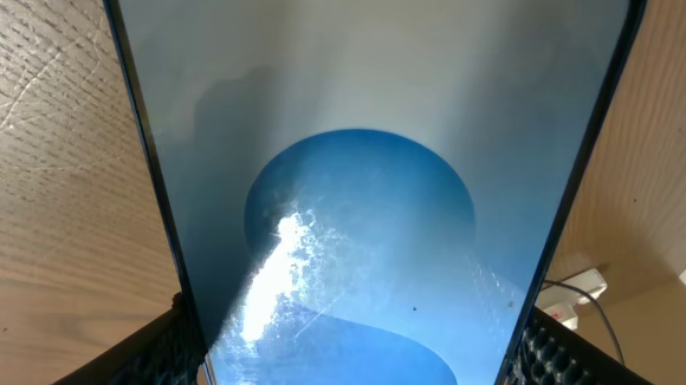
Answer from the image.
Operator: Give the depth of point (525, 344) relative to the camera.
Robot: Estimated at 8.7 centimetres.
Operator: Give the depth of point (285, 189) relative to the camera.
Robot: Estimated at 7.1 centimetres.
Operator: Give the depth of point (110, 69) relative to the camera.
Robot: Estimated at 12.5 centimetres.
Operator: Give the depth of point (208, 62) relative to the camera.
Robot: Estimated at 6.1 centimetres.
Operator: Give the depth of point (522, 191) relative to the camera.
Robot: Estimated at 6.8 centimetres.
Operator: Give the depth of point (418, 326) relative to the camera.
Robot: Estimated at 8.4 centimetres.
